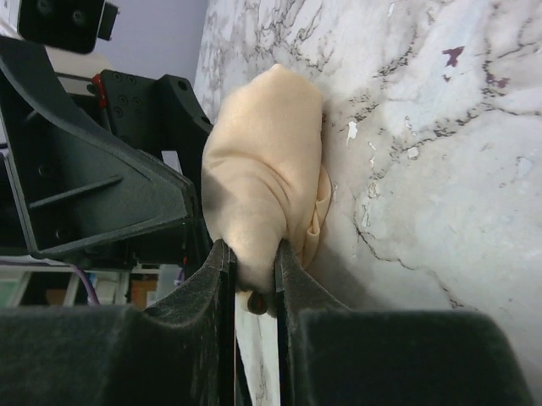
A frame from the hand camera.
Is the gripper's aim off the cloth near x=266, y=185 by no more than 4.4 centimetres?

Yep.

